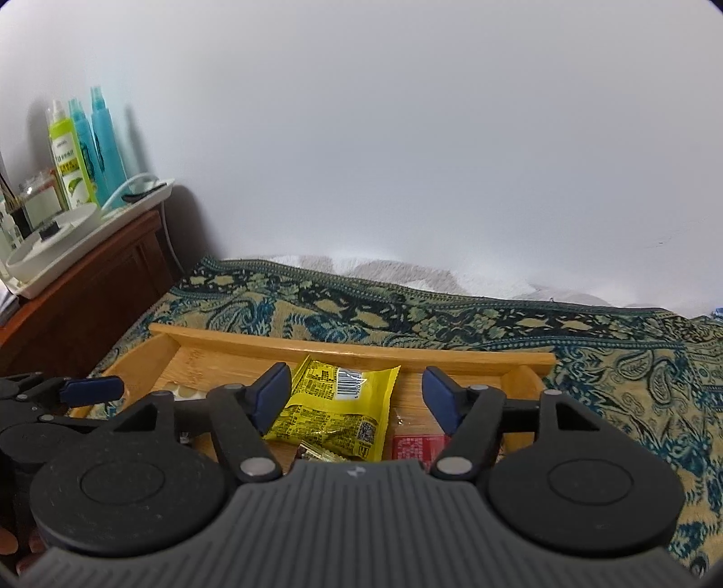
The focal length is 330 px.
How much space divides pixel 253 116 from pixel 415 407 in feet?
1.227

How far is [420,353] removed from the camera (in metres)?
0.246

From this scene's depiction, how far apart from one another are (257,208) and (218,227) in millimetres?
91

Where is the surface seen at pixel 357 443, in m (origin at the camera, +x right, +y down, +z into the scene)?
(0.000, 0.095, 0.191)

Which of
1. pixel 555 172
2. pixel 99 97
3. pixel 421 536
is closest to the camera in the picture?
pixel 421 536

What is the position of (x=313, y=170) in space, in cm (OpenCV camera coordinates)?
(-5.4, -14.4, 39.5)

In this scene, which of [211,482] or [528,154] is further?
[528,154]

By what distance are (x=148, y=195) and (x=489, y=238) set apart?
1.546 ft

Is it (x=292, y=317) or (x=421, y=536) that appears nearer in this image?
(x=421, y=536)

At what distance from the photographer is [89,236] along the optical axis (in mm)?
314

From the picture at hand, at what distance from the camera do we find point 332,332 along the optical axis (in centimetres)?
27.9

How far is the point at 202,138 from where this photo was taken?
0.408 m

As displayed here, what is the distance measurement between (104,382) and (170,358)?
117 mm

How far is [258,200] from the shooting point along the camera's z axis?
444mm

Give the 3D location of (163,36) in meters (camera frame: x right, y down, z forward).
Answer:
(-0.276, -0.358, 0.318)

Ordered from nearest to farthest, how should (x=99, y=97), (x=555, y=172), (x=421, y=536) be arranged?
(x=421, y=536) < (x=555, y=172) < (x=99, y=97)

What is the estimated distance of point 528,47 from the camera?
0.775ft

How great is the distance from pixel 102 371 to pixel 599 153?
60.5cm

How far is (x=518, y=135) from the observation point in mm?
296

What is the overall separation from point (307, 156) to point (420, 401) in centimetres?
30.6

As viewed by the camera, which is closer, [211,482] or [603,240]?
[211,482]

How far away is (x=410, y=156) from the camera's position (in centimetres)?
34.9

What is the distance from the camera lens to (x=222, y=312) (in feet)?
1.108
